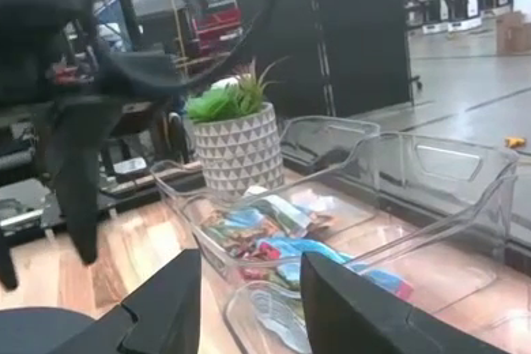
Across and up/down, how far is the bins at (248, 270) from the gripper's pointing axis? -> right 25 mm, down 158 mm
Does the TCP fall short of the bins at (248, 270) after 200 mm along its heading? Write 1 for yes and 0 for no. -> 1
